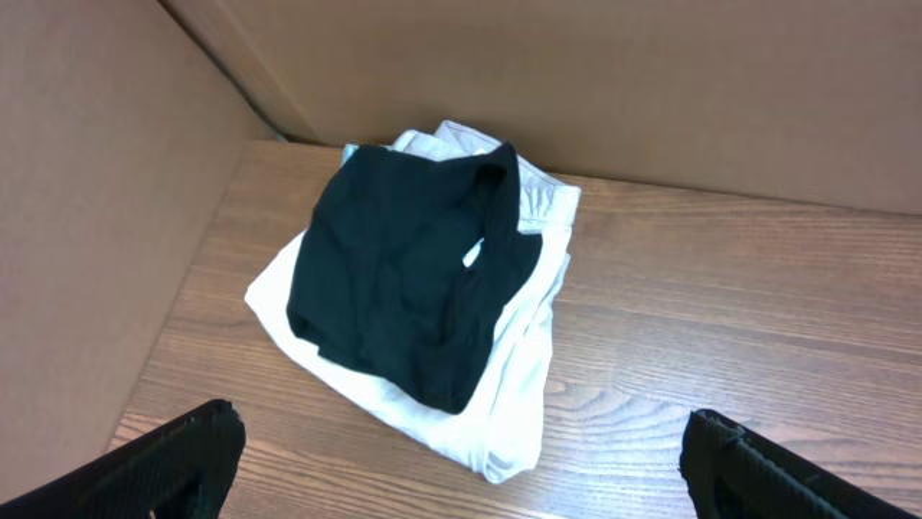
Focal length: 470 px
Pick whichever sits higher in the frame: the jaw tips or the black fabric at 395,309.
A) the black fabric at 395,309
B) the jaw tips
A
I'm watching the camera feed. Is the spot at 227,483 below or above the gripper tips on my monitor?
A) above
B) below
B
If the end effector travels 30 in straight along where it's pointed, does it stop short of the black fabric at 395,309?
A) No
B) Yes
A
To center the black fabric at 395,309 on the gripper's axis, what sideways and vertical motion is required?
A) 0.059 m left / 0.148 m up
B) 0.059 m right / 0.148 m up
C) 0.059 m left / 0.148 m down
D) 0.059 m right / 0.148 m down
C
